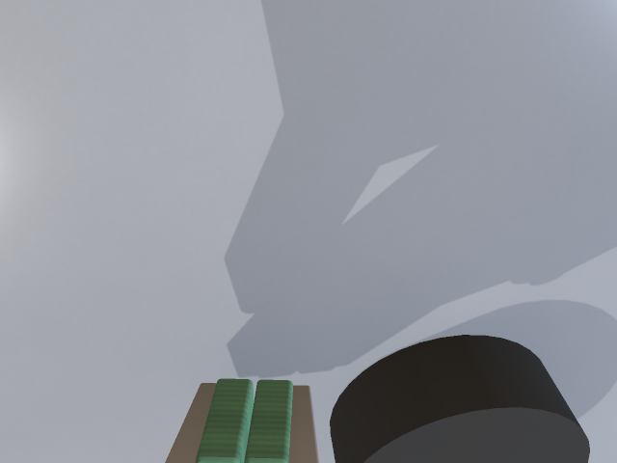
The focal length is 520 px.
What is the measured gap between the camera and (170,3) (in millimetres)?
68

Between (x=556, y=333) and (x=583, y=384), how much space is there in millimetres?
24

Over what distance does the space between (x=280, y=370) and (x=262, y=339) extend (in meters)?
0.011

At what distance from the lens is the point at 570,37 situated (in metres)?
0.077

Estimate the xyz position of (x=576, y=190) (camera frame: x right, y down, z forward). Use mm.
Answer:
(48, -7, 94)

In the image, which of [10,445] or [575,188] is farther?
[10,445]

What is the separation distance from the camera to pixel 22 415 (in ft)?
0.368

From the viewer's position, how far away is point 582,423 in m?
0.141

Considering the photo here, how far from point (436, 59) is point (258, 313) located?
0.185 feet

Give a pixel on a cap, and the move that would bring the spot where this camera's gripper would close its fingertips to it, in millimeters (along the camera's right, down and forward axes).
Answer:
[456, 408], offset (39, -2, -5)

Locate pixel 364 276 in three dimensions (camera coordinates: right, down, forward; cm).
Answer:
(1.1, 0.9, 10.0)

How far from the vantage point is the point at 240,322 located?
0.340ft

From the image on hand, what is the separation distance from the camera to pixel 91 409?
0.114m

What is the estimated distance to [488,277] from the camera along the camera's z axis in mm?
104

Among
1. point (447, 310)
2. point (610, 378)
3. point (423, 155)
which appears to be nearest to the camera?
point (423, 155)

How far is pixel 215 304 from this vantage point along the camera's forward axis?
10.0 cm

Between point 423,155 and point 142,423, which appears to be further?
point 142,423

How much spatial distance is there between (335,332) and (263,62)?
0.058 metres
